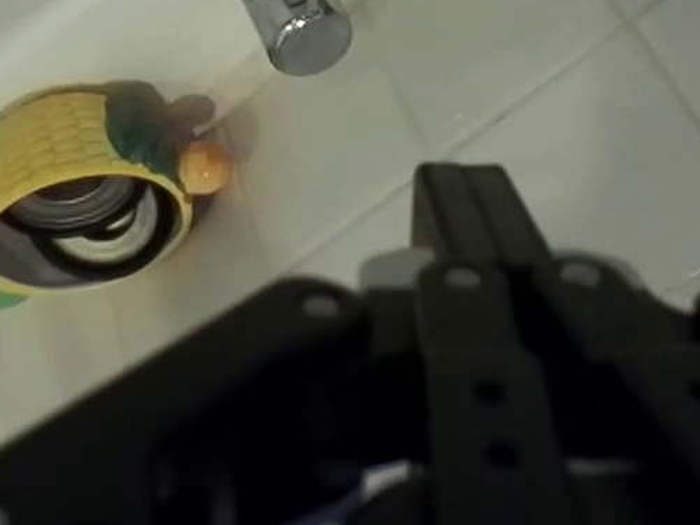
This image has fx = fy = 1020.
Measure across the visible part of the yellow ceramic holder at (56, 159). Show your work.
Actual span ≈ 11.4 cm
Opposite edges: (49, 88), (99, 284)
Span in the image = √((99 - 49)² + (284 - 88)²) = 202 px
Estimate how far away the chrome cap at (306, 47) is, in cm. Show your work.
Actual span ≈ 3.9 cm
Opposite edges: (282, 72), (341, 13)
Span in the image = √((341 - 282)² + (72 - 13)²) = 83 px
Depth = focal length · actual span / span in the image = 1020 · 3.9 / 83 = 47.9 cm
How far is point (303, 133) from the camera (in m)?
0.55
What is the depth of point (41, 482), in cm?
9.1
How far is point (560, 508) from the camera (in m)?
0.08
